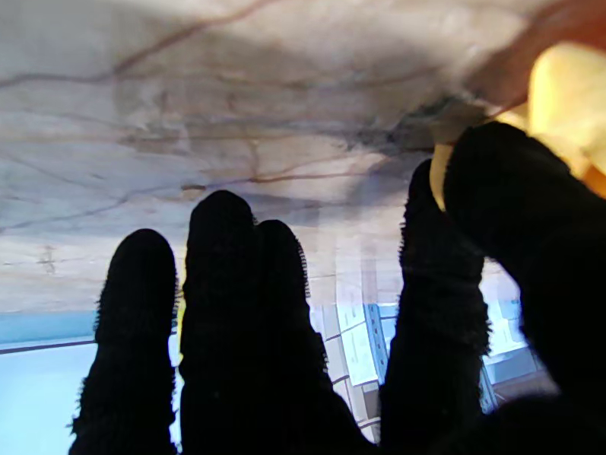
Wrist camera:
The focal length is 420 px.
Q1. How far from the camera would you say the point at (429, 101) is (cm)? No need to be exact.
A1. 8

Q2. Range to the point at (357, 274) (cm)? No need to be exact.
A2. 27

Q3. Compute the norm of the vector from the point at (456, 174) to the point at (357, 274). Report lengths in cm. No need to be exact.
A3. 19

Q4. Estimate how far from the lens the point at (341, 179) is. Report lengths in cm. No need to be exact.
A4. 12

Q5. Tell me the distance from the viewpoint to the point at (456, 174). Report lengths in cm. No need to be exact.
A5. 8

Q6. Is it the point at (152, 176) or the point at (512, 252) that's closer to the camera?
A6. point at (512, 252)

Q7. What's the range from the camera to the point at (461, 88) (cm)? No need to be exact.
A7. 8

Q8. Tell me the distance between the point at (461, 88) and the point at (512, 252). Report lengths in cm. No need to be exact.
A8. 3

